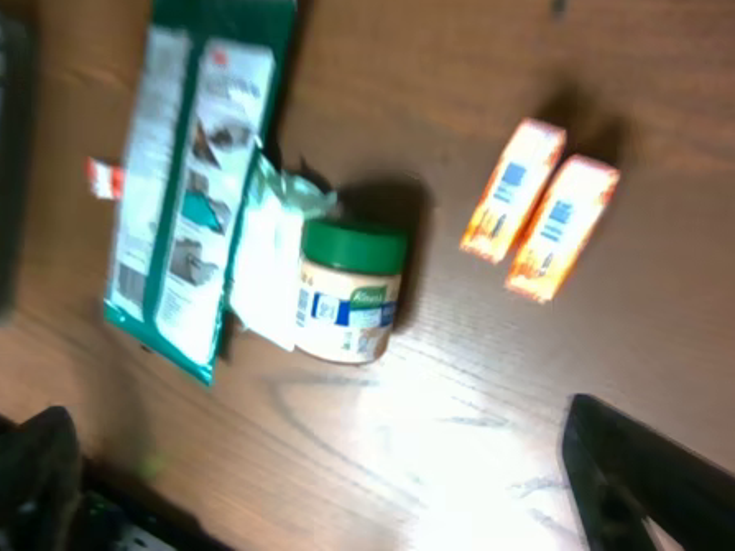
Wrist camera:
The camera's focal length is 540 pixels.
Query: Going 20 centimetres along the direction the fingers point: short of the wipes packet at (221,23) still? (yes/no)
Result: yes
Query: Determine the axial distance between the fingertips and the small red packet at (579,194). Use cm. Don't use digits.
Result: nineteen centimetres
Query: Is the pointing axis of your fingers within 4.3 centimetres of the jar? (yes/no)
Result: no
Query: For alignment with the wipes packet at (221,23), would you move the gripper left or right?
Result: left
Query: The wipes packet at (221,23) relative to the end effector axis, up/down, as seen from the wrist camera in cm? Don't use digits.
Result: six centimetres up
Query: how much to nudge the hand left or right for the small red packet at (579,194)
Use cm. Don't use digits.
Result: fourteen centimetres right
